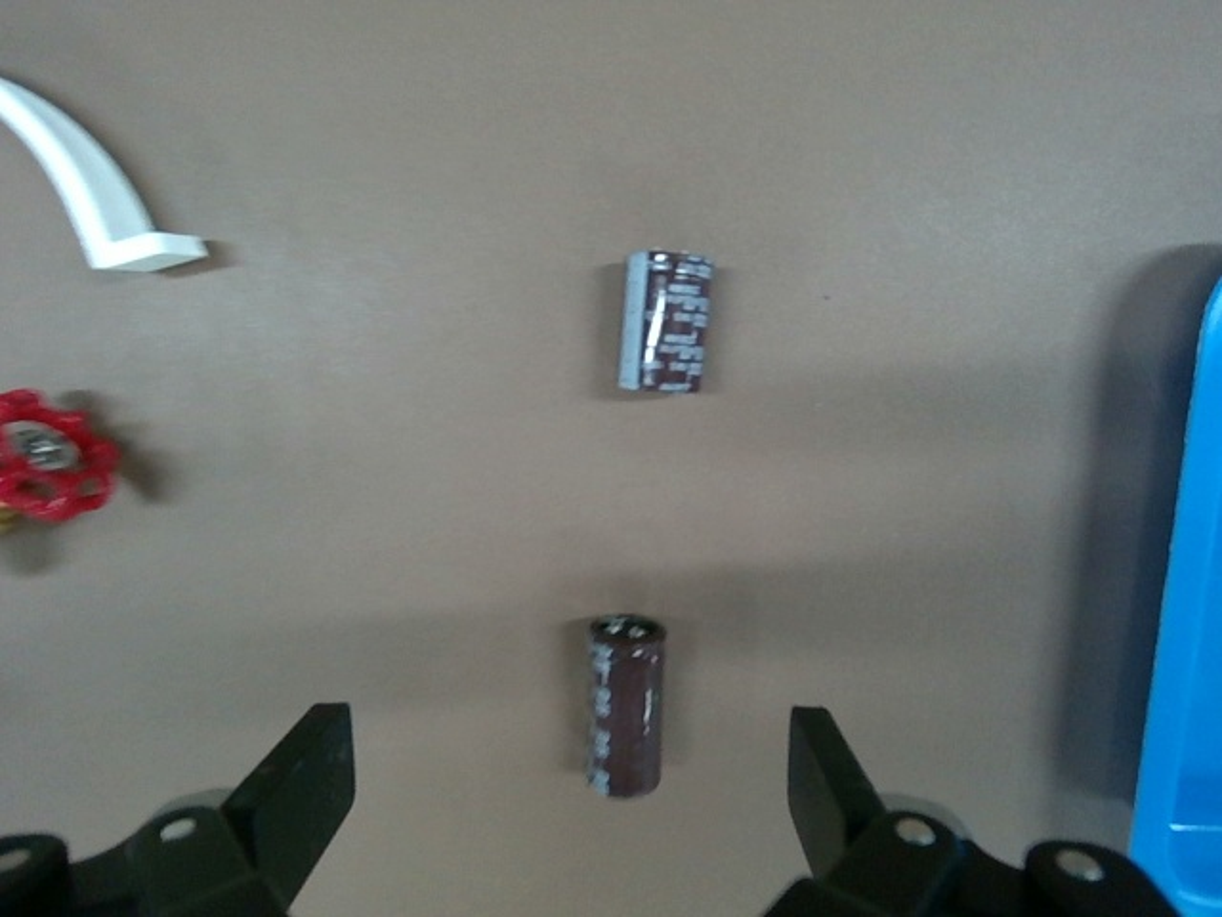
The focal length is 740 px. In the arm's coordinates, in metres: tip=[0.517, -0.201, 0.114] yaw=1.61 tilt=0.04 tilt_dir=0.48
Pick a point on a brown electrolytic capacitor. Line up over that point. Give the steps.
Brown electrolytic capacitor: at (625, 640)
Going straight down, the gripper lands at: (586, 587)
Offset right in the image ~ 0.015 m
Offset up in the image ~ -0.013 m
Image right, in the arm's axes = (cos(yaw), sin(yaw)) = (cos(1.61), sin(1.61)) = (-0.039, 0.999)
Image up, in the arm's axes = (-sin(yaw), cos(yaw)) = (-0.999, -0.039)
Move = offset right * image right + offset up * image up = 0.015 * (-0.039, 0.999) + (-0.013) * (-0.999, -0.039) = (0.012, 0.015) m
Goal = tip + move = (0.517, -0.201) + (0.012, 0.015) = (0.529, -0.186) m
Length of the move = sqrt(0.012**2 + 0.015**2) = 0.019 m
Lined up before moving (within 0.02 m)? 0.019 < 0.02, so yes
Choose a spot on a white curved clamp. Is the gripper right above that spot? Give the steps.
White curved clamp: at (107, 214)
Going straight down, the gripper lands at: (586, 587)
Offset right in the image ~ -0.159 m
Offset up in the image ~ 0.139 m
Image right, in the arm's axes = (cos(yaw), sin(yaw)) = (cos(1.61), sin(1.61)) = (-0.039, 0.999)
Image up, in the arm's axes = (-sin(yaw), cos(yaw)) = (-0.999, -0.039)
Move = offset right * image right + offset up * image up = -0.159 * (-0.039, 0.999) + 0.139 * (-0.999, -0.039) = (-0.133, -0.164) m
Goal = tip + move = (0.517, -0.201) + (-0.133, -0.164) = (0.384, -0.365) m
Length of the move = sqrt((-0.133)**2 + (-0.164)**2) = 0.211 m
Lined up (within 0.02 m)? 0.211 >= 0.02, so no
